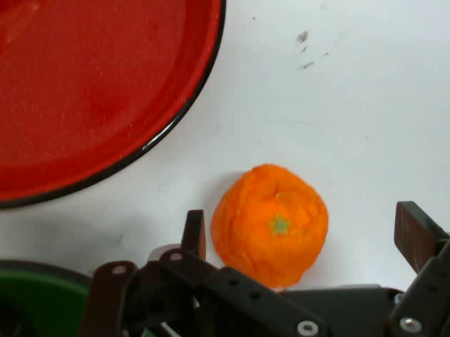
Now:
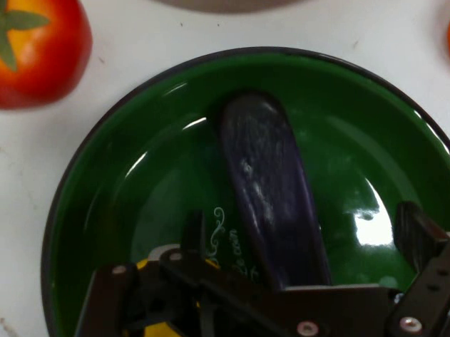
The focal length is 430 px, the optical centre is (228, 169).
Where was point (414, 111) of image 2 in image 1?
hidden
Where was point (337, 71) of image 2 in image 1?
[65, 283]
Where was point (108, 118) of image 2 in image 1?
out of view
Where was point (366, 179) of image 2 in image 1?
out of view
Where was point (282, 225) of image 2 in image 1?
out of view
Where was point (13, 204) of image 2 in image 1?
out of view
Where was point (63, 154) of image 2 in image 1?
out of view
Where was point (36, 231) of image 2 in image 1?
out of view
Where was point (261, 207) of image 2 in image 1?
out of view
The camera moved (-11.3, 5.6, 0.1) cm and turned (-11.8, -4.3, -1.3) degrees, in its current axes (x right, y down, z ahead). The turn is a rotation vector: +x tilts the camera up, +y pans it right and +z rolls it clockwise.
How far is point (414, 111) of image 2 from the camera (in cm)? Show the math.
Match in image 1: hidden, so can't triangulate
Estimated depth ≈ 21.3 cm
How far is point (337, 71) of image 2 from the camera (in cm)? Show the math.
Match in image 1: (65, 283)
Lens distortion: small
Corrected for the turn = (65, 283) rotated by (11.8, 4.3, 1.3) degrees = (104, 187)
Parallax in x = 104 - 337 = -233 px
Pixels from centre = 104 - 228 = -124 px
Depth = (focal length * move right - pixels from centre * move ahead) / parallax = (430 * (-11.3) - (-124) * 0.1) / (-233) = (-4859 - (-12.4)) / (-233) = -4846.6 / (-233) = 20.8 cm
